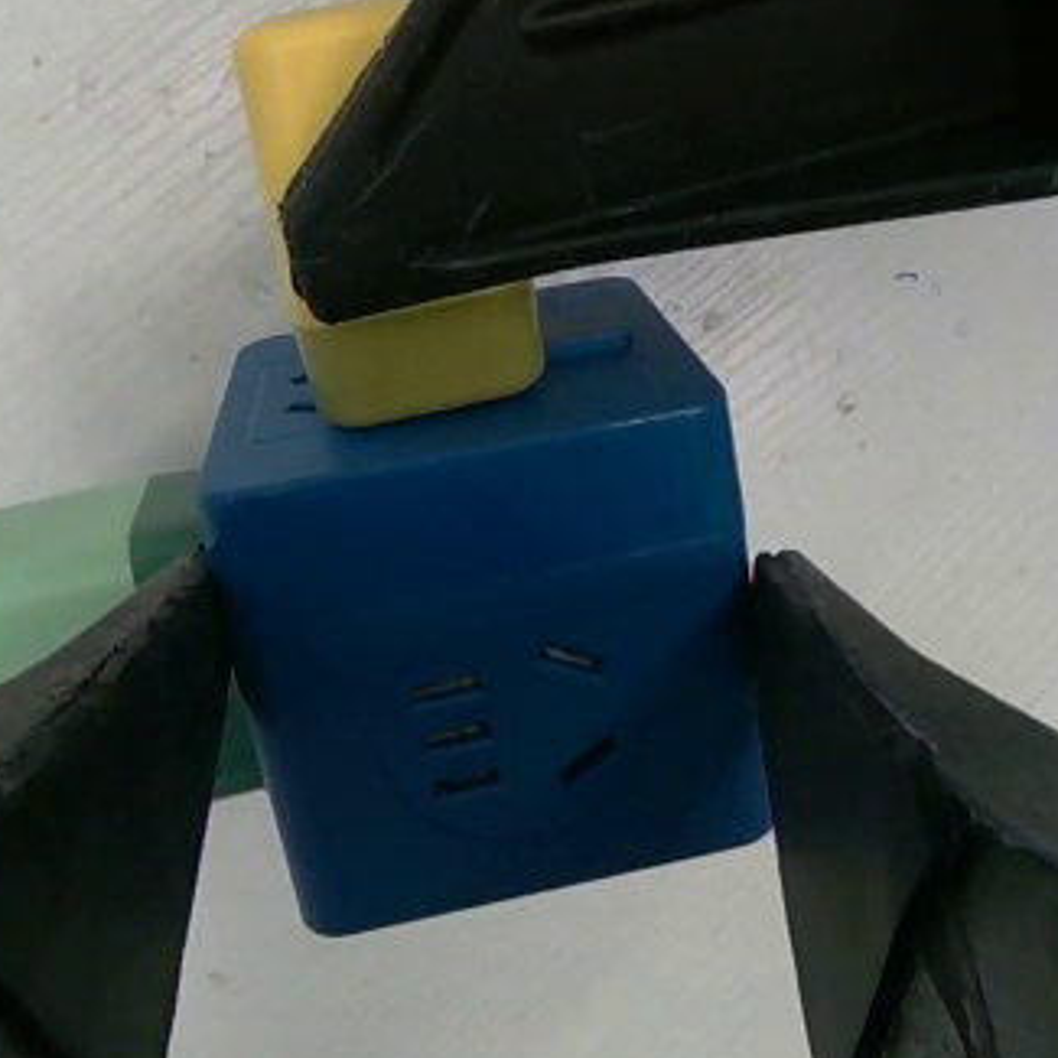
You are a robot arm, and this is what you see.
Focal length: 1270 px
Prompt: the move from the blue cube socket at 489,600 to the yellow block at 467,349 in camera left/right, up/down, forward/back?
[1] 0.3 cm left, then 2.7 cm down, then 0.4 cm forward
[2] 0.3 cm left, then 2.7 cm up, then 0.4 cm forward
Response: [2] 0.3 cm left, then 2.7 cm up, then 0.4 cm forward

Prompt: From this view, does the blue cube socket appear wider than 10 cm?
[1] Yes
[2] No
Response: [2] No

